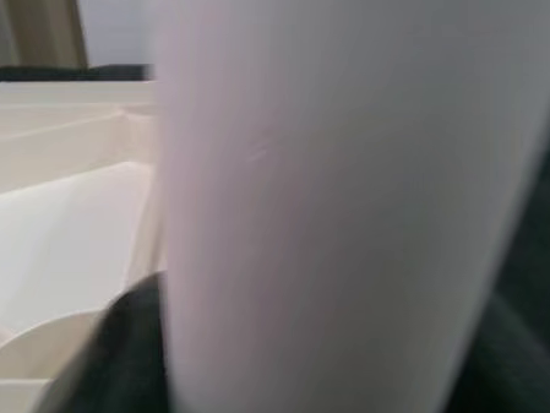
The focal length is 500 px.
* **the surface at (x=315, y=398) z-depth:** 5.3cm
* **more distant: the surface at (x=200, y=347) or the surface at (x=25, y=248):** The surface at (x=25, y=248)
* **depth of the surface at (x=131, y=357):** 5.9cm
